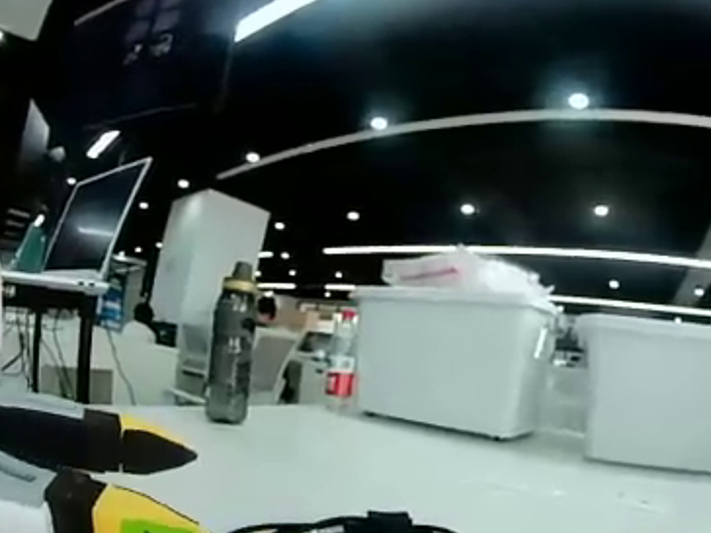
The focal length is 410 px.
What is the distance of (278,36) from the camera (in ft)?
9.47

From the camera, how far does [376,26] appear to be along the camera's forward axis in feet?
8.62

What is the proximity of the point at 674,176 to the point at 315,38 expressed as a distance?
10.858 feet

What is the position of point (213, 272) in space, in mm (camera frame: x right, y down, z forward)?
(-1729, 7, 4838)

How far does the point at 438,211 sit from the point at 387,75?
7.355ft

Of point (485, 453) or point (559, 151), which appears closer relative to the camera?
point (485, 453)

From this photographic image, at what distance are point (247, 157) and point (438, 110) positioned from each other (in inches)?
87.33

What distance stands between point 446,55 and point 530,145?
123.4 cm

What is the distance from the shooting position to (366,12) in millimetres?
2518

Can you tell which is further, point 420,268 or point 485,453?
point 420,268

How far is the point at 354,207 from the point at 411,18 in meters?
3.09

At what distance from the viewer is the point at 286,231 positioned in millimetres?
6108

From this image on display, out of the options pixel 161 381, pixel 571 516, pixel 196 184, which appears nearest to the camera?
pixel 571 516

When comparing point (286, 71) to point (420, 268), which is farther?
point (286, 71)

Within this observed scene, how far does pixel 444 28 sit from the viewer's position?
2475mm

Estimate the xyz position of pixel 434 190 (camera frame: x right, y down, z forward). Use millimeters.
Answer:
(858, -874, 4601)

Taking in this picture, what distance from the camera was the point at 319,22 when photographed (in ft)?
8.82

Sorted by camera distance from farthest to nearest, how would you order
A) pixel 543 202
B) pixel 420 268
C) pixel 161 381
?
1. pixel 543 202
2. pixel 161 381
3. pixel 420 268

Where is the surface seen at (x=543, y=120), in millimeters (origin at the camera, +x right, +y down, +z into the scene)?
(1316, -1160, 2754)

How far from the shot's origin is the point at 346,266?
5.59m

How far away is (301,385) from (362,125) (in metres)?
2.35

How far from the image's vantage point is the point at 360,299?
0.90 metres

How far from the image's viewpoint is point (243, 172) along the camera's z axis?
4814mm
